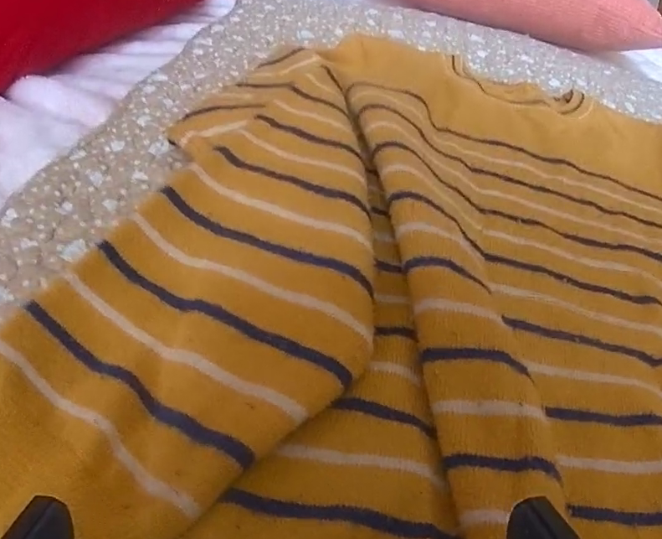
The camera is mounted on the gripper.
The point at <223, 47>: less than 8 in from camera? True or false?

false

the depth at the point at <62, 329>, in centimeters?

16.4 cm

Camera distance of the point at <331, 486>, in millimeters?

143 mm

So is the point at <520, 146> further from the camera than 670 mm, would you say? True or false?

false

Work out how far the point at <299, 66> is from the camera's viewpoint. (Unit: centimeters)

35.9 cm

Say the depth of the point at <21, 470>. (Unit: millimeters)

130 mm

